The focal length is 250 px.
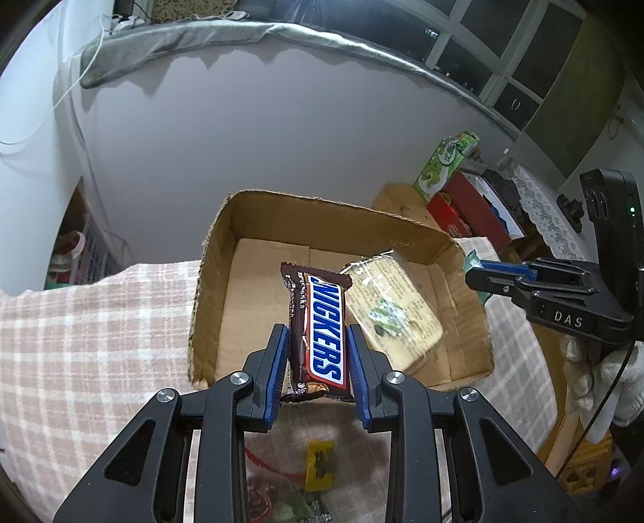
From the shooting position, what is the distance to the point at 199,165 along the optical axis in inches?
21.06

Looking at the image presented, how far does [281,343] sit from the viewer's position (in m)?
0.101

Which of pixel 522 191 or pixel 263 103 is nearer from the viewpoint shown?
pixel 263 103

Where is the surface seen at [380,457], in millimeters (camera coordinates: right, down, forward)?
(56, 170, 169)

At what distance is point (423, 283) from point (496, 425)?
0.247 m

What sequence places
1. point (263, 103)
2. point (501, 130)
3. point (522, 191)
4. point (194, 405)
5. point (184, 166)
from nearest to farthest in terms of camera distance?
point (194, 405)
point (263, 103)
point (184, 166)
point (501, 130)
point (522, 191)

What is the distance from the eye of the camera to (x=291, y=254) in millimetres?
251

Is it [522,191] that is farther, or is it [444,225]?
[522,191]

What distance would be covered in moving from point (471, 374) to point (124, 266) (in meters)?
1.003

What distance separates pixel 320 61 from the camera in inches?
15.75

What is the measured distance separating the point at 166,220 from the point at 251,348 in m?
0.626

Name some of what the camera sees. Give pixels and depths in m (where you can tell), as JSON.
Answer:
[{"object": "pink checked cloth", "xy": [81, 342]}, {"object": "clear-wrapped cracker pack", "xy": [393, 306]}, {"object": "open cardboard box", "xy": [209, 262], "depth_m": 0.171}]

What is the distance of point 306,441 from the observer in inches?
6.55

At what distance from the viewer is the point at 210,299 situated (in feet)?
0.567

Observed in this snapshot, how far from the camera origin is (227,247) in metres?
0.219

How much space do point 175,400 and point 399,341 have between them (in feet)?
0.583

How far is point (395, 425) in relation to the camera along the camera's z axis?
2.59 inches

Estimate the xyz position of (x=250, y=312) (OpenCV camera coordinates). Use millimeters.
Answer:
(-58, 39, 209)
